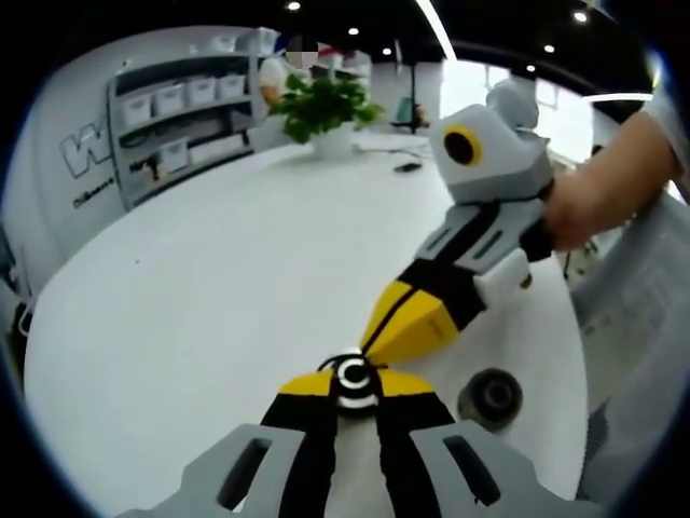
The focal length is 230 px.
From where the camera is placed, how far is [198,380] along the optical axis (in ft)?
0.426

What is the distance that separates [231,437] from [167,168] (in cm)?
235.9

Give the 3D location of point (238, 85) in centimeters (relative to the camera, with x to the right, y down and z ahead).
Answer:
(-110.2, -173.9, 150.5)

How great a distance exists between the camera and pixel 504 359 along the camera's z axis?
137 mm

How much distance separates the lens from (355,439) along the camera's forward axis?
106mm

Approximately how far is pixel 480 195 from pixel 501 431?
0.162 meters

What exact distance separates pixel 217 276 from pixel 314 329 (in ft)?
0.465

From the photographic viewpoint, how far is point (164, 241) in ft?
1.038

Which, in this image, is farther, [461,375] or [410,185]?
[410,185]

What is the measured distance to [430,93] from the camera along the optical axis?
12.296ft

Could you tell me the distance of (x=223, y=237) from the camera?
11.93 inches

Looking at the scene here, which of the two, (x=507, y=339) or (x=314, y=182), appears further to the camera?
(x=314, y=182)

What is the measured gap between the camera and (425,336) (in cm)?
10.7

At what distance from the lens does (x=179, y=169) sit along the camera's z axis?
155.9 centimetres

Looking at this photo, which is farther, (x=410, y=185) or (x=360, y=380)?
(x=410, y=185)

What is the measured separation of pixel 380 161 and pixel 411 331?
2.187 ft

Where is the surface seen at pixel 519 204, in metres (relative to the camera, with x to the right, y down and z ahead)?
(0.102, -0.037, 0.110)

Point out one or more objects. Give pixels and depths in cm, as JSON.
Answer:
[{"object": "small ringed wheel", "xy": [353, 372], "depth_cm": 12.3}]
